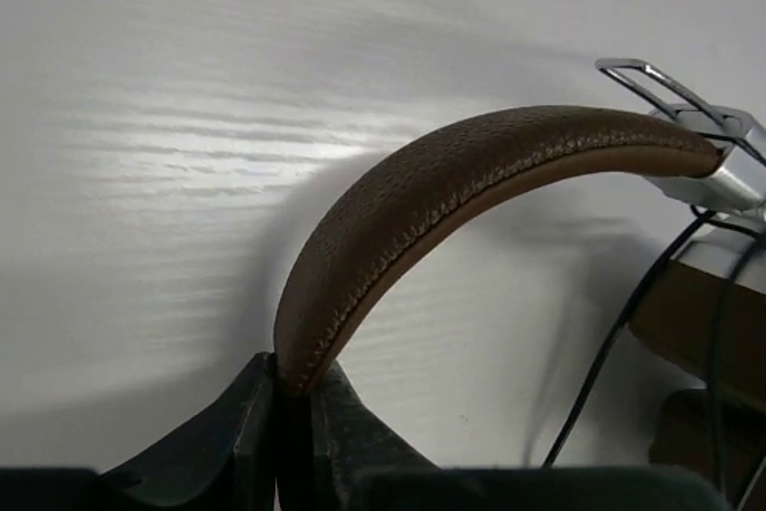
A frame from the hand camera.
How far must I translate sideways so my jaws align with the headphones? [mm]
Right: 114 mm.
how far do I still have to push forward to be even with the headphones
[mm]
11 mm.
